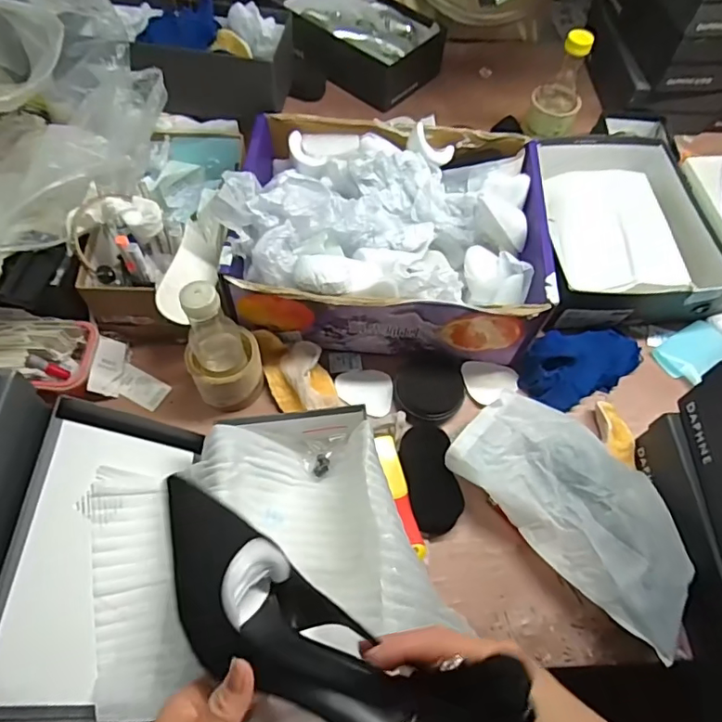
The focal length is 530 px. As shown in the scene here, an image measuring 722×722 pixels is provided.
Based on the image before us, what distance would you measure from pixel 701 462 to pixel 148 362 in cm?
69.3

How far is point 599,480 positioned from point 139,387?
1.940 ft

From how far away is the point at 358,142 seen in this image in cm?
79.2

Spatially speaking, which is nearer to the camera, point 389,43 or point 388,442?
point 388,442

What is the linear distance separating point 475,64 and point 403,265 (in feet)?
2.130

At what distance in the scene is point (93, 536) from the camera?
21.84 inches

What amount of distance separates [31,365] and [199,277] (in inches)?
9.60

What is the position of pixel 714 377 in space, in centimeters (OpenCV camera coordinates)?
(37.5, 1.8, 56.8)

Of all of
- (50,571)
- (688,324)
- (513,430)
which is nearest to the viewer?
(50,571)

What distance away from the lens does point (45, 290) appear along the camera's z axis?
25.25 inches

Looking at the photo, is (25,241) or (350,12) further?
(350,12)

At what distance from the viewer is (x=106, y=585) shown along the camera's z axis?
0.543 m

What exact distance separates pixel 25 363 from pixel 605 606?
73.5 centimetres

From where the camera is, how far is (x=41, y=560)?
517mm

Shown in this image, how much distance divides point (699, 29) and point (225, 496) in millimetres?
976

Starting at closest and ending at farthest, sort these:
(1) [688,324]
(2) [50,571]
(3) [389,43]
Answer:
(2) [50,571]
(1) [688,324]
(3) [389,43]

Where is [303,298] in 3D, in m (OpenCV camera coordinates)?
(-0.068, -0.073, 0.634)

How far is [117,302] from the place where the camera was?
0.703 meters

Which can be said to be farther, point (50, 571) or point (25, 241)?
point (25, 241)

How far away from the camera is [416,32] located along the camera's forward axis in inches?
40.33

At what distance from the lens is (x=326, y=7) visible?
1.050 meters

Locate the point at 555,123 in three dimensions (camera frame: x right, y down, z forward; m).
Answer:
(0.324, -0.393, 0.913)

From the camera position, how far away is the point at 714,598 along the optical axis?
54.3cm
